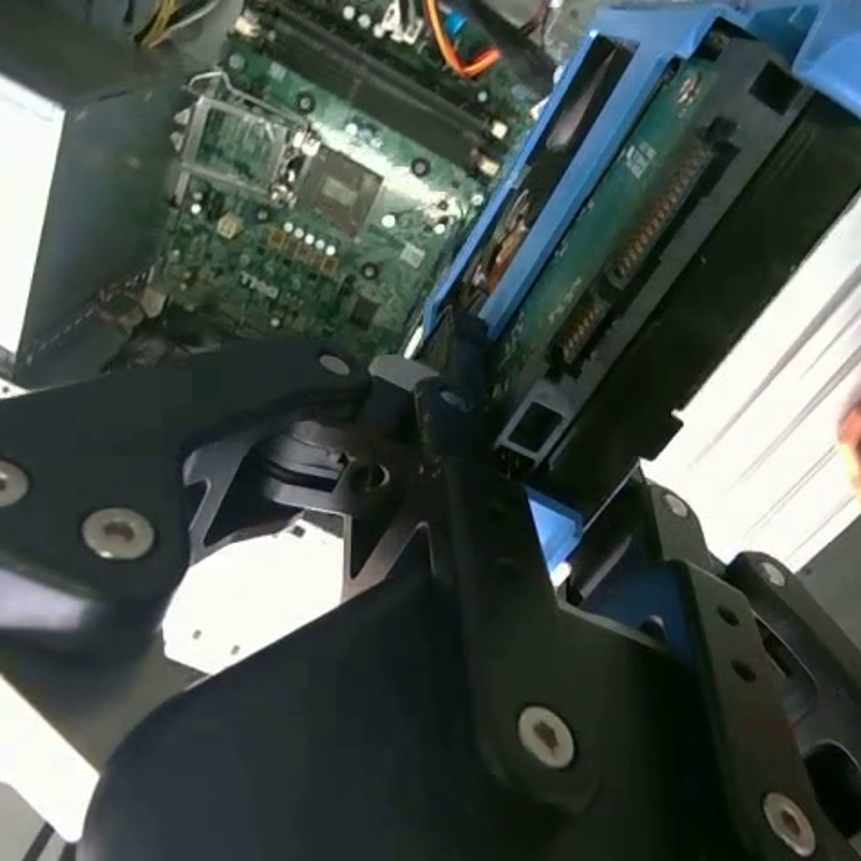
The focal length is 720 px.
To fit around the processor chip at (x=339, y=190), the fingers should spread 43 mm.
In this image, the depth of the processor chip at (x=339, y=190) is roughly 438 mm.
